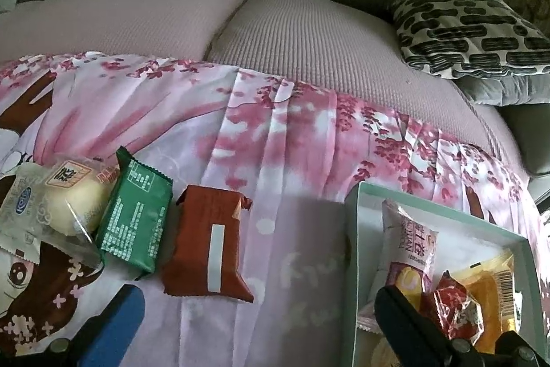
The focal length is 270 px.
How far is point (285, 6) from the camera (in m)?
0.513
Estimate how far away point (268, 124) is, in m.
0.266
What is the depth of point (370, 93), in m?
0.354
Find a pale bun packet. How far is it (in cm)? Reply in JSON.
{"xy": [54, 201], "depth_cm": 14.0}
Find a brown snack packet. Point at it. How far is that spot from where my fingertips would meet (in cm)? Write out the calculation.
Where the fingertips would meet: at (257, 280), depth ≈ 13.1 cm
Brown snack packet: at (210, 248), depth ≈ 16.7 cm
Forward = object depth - fingertip depth = 16.7 - 13.1 = 3.6 cm
Right of the fingertips ≈ -2.9 cm
Down from the fingertips ≈ -1.0 cm
Total distance = √(forward² + right² + down²) = √(3.6² + (-2.9)² + (-1.0)²) = 4.7 cm
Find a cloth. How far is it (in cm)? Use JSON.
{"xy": [268, 152], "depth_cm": 24.6}
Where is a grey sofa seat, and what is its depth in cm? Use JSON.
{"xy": [303, 36], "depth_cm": 41.0}
